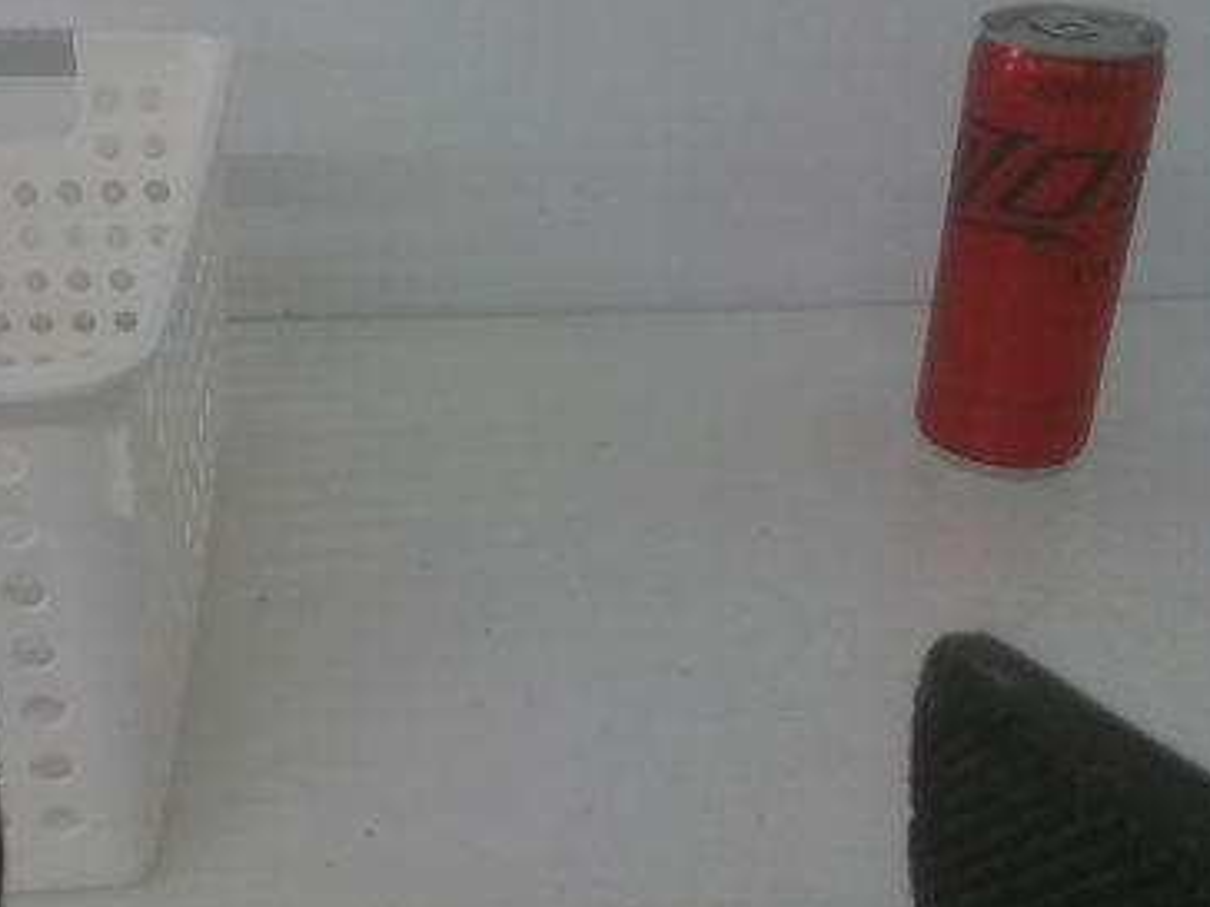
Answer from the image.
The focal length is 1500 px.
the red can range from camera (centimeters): 42.2
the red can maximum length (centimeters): 14.9
